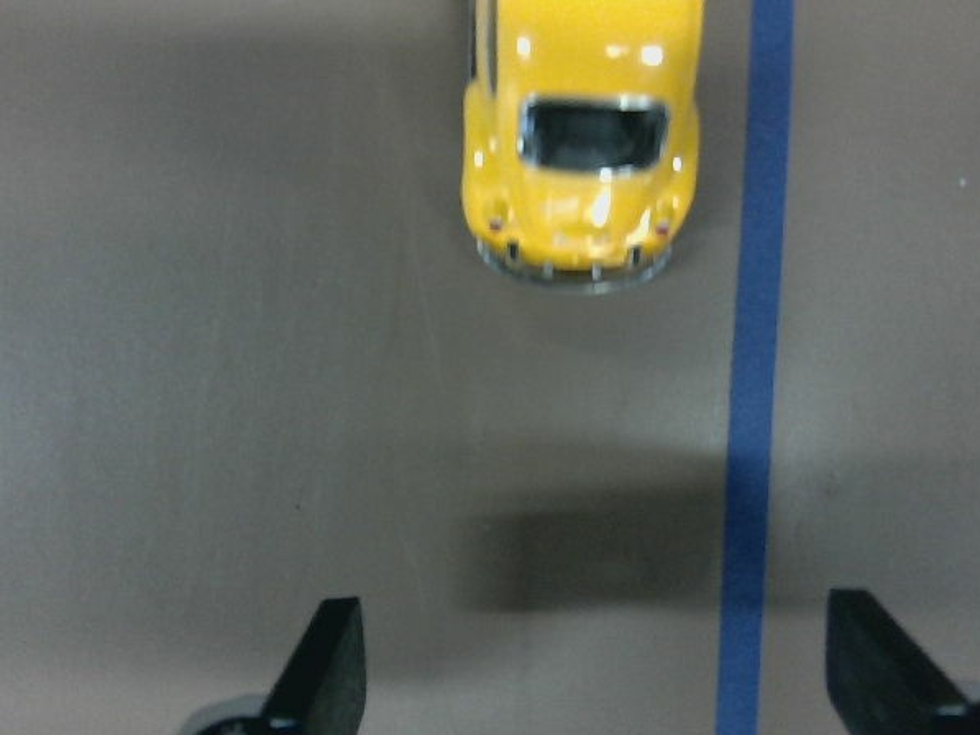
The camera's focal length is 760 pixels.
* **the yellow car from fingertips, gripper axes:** left by 0 cm, up by 10 cm and back by 2 cm
